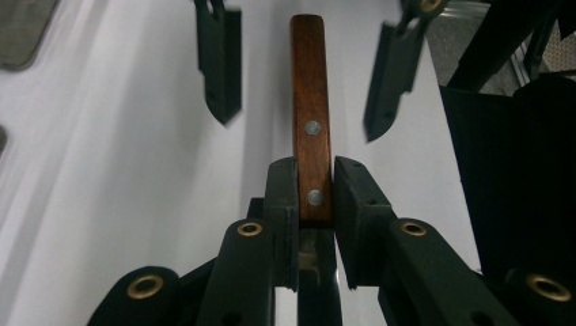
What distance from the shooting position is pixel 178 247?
0.149 m

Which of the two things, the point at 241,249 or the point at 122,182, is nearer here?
the point at 241,249

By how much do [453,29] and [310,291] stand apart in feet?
4.271

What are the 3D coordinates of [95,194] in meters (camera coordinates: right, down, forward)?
(-0.102, 0.017, 0.155)

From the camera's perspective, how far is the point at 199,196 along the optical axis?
6.29 inches

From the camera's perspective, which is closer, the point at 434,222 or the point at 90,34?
the point at 434,222

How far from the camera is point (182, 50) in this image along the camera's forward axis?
7.68 inches

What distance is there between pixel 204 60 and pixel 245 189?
0.260 ft

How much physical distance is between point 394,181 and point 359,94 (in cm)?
6.2

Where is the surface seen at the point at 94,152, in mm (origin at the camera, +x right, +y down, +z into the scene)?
(-108, -6, 163)

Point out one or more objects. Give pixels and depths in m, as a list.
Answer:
- wooden utensil handle (310, 82): 0.102 m

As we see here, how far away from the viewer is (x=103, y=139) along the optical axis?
6.57 inches

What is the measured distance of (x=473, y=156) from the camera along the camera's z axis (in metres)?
0.275

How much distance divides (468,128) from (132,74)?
0.296 metres

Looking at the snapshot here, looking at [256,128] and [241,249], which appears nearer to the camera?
[241,249]

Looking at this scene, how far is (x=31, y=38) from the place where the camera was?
18.0 centimetres

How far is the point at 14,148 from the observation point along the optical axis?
0.160 m

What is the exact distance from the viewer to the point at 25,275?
0.452 feet
